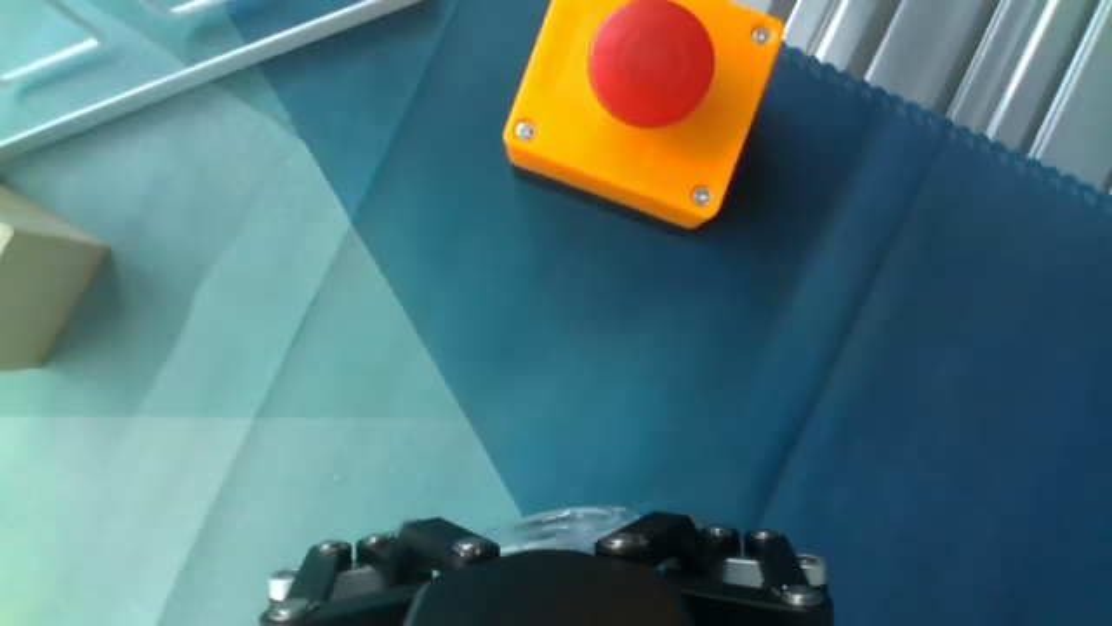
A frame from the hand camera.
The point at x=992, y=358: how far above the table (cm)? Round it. 0cm.
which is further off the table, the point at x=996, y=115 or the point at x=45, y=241 The point at x=45, y=241.
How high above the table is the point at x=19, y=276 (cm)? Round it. 4cm.
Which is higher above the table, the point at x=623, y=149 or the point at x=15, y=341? The point at x=623, y=149.
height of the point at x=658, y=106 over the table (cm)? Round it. 8cm.
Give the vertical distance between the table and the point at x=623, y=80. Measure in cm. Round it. 9cm.
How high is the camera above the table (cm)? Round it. 33cm.
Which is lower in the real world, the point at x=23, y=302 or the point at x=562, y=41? The point at x=23, y=302.
